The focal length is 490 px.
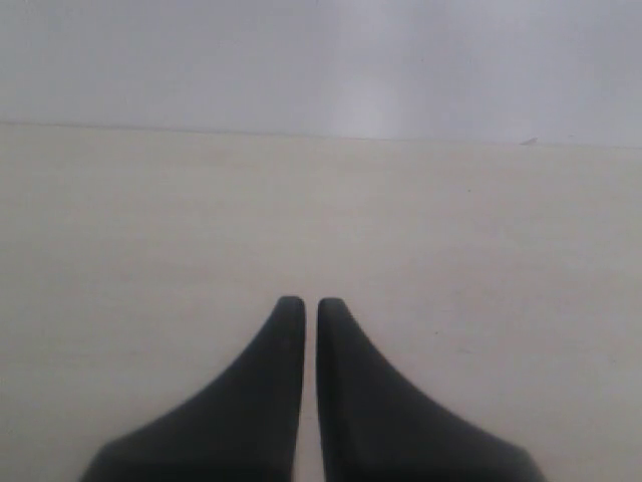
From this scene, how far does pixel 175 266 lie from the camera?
0.430 metres

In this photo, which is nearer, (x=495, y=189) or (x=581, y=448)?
(x=581, y=448)

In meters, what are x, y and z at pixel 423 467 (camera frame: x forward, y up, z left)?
(0.052, -0.026, -0.011)

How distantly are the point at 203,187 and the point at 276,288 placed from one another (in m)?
0.186

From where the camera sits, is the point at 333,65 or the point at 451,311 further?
the point at 333,65

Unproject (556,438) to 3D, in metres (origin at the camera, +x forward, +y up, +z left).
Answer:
(0.311, -0.137, -0.148)

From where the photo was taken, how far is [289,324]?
9.9 centimetres

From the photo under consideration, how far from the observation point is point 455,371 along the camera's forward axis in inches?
13.84

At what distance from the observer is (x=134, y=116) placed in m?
0.642

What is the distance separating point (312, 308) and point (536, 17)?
2.024 feet

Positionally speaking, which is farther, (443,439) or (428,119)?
(428,119)

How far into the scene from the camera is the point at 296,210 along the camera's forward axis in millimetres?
519

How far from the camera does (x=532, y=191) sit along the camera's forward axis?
58.7cm

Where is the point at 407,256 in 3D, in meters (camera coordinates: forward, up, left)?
(0.462, -0.035, -0.083)

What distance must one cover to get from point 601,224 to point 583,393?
254mm

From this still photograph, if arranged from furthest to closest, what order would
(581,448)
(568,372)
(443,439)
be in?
(568,372), (581,448), (443,439)

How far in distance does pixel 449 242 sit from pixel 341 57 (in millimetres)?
276

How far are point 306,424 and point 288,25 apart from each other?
451 millimetres

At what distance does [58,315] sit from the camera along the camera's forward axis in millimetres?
374

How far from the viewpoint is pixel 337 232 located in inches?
19.22

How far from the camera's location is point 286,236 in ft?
1.568

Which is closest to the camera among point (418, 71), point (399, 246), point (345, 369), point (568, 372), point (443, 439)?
point (443, 439)

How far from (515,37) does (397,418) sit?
2.114 feet
